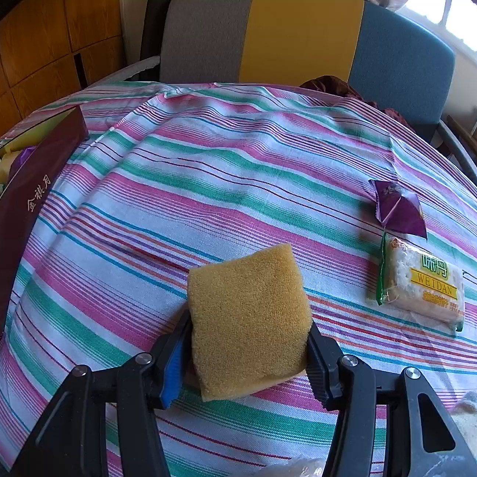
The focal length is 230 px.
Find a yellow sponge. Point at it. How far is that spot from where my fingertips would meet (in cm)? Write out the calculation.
Where the fingertips would meet: at (247, 319), depth ≈ 12.9 cm
Yellow sponge: at (249, 316), depth ≈ 9.6 cm
Forward = object depth - fingertip depth = 9.6 - 12.9 = -3.3 cm
Right of the fingertips ≈ 0.0 cm
Down from the fingertips ≈ -1.1 cm
Straight-line distance = √(forward² + right² + down²) = √((-3.3)² + 0.0² + (-1.1)²) = 3.5 cm
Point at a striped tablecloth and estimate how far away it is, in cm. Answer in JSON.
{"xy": [210, 191], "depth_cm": 16.9}
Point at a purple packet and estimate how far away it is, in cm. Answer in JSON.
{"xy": [399, 211], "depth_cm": 15.0}
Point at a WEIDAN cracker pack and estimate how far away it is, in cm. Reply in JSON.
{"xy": [425, 284], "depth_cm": 12.4}
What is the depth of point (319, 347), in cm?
8.5
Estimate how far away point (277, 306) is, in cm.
9.7
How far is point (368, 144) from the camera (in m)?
0.229
